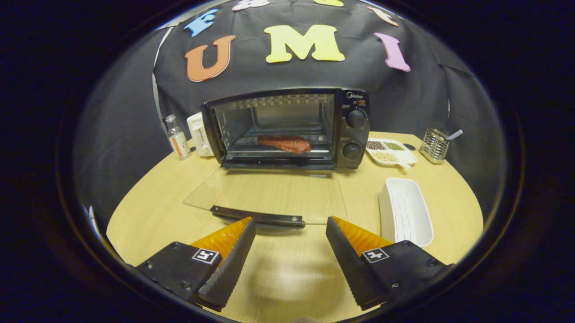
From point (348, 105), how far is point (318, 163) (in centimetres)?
15.0

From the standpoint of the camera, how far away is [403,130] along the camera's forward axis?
1.951 feet

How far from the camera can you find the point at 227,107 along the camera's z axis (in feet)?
0.896

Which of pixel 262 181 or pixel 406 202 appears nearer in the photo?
pixel 406 202

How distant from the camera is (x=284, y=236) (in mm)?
189

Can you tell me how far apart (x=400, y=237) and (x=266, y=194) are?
10.24 inches

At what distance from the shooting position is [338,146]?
27.1 cm

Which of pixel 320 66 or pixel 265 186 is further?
pixel 320 66

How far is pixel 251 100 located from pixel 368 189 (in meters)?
0.306

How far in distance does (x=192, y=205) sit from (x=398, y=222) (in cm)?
39.8

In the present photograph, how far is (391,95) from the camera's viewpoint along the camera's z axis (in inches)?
19.96

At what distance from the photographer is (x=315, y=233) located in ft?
0.611

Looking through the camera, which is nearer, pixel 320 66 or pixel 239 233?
pixel 239 233

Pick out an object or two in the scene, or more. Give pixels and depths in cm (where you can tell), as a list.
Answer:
- small bottle (177, 138): 40.5 cm
- black toaster oven (288, 128): 47.7 cm
- white empty tray (406, 211): 17.2 cm
- wire utensil holder (434, 144)
- white appliance (199, 133): 38.5 cm

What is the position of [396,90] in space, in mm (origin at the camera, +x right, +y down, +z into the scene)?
(527, -422, 481)

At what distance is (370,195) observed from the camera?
23.7 centimetres

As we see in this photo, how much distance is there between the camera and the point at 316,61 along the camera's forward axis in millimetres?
480

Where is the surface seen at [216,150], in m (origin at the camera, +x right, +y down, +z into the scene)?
(-0.181, -0.034, 0.316)
